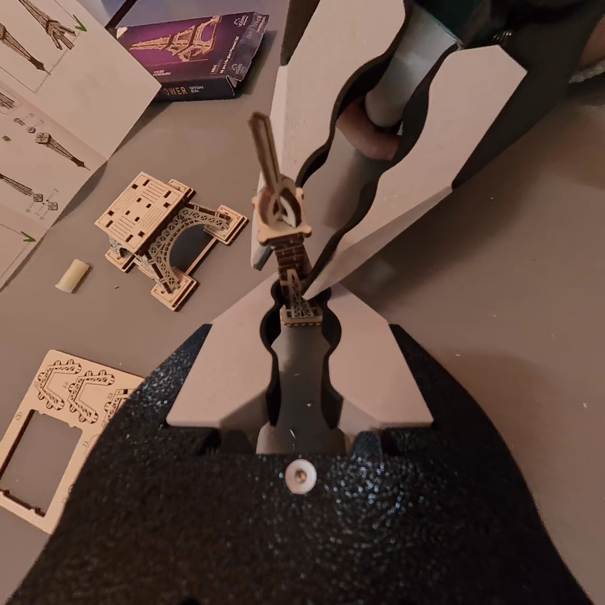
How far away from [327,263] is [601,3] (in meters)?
0.116

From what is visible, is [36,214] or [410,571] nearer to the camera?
[410,571]

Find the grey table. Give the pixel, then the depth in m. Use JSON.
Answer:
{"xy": [475, 294], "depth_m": 0.143}

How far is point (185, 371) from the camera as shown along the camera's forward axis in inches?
3.03

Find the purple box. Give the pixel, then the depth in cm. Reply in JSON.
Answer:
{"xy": [196, 55], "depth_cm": 23.7}

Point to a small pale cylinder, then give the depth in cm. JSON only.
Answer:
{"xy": [72, 275], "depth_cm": 19.4}

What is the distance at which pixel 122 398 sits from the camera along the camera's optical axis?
0.160 metres

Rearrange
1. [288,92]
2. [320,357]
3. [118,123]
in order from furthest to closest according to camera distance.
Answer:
[118,123] > [320,357] > [288,92]

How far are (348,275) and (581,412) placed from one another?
12.8 centimetres

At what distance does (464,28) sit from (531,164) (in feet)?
0.374

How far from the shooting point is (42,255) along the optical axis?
0.218 m

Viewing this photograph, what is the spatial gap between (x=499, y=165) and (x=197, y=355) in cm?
21.0

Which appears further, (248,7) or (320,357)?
(248,7)

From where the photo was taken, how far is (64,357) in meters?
0.178

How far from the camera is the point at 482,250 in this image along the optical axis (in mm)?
149

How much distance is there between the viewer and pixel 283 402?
0.144 meters

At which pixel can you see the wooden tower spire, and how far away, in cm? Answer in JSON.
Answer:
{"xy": [288, 249], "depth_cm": 8.5}

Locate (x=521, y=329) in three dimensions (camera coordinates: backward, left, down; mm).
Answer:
(-133, -114, 14)

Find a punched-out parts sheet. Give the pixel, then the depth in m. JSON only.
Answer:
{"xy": [49, 425], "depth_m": 0.165}

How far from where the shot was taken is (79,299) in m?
0.195

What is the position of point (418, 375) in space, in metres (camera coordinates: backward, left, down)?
(-0.076, -0.035, 0.022)

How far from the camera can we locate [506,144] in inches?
3.36
